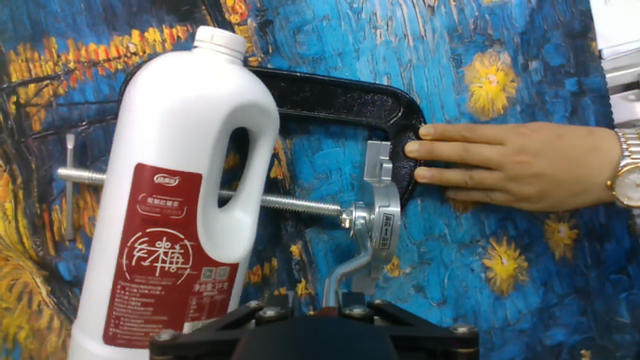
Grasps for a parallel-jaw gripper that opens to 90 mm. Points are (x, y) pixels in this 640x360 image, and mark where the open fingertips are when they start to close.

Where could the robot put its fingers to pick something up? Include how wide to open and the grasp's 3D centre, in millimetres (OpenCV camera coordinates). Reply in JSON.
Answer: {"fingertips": [[337, 217], [403, 222]], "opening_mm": 58, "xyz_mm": [41, 38, 390]}

